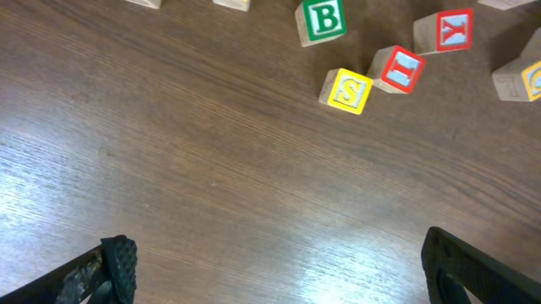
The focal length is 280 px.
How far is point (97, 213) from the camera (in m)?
0.262
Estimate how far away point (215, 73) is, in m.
0.241
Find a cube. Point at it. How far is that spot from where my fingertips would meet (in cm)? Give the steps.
Where the fingertips would meet: pixel (268, 249), depth ~ 9.5 cm
Cube: pixel (347, 89), depth ~ 22.3 cm
Forward = object depth - fingertip depth = 22.3 - 9.5 = 12.8 cm
Right of the fingertips ~ 6.2 cm
Down from the fingertips ~ -8.5 cm
Straight-line distance = sqrt(forward**2 + right**2 + down**2) = sqrt(12.8**2 + 6.2**2 + (-8.5)**2) = 16.6 cm
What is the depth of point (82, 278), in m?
0.069
